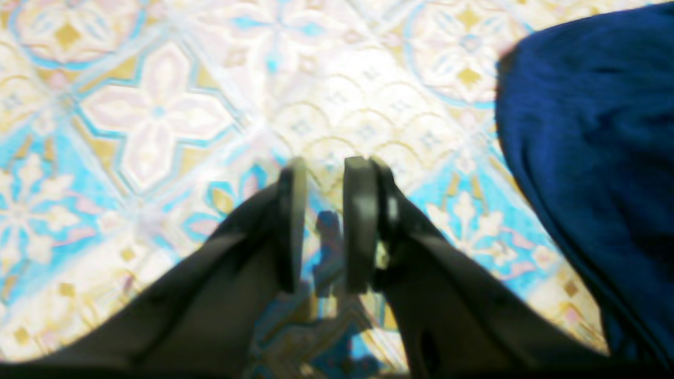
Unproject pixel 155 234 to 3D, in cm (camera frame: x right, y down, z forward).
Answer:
(-9.9, 2.5, 17.3)

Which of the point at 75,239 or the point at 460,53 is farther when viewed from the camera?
the point at 460,53

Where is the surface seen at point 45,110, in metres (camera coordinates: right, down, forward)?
(-0.168, -0.045, 0.182)

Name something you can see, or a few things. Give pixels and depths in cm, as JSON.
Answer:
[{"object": "T-shirt", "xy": [611, 159], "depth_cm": 19.2}]

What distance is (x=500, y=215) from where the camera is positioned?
0.19 meters

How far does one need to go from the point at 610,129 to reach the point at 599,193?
0.137 ft

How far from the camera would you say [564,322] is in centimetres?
17.8

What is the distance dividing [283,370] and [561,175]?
196mm

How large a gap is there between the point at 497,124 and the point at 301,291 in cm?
15.5

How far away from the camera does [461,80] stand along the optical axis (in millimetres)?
203

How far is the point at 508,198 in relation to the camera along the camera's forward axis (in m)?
0.19

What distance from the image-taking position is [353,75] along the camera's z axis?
199 millimetres

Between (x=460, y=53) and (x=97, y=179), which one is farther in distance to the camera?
(x=460, y=53)

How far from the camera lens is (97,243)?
0.17 metres

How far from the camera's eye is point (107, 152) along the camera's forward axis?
0.18 metres

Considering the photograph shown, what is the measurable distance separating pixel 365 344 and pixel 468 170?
11.7 cm

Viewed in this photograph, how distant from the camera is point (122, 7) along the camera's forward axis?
0.647 ft
